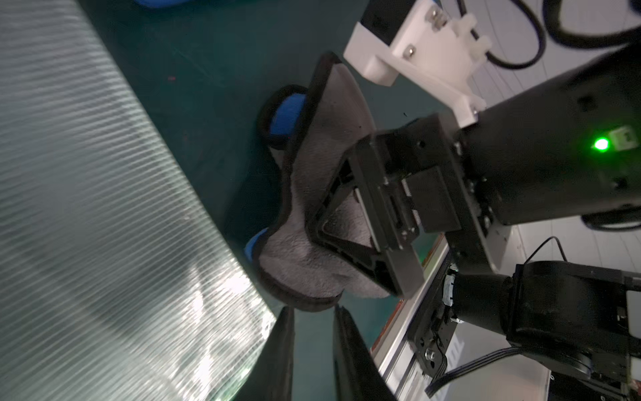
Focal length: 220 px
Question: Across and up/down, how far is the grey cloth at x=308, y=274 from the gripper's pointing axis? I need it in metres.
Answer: left by 0.007 metres / down by 0.029 metres

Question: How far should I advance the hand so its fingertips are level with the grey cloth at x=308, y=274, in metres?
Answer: approx. 0.055 metres

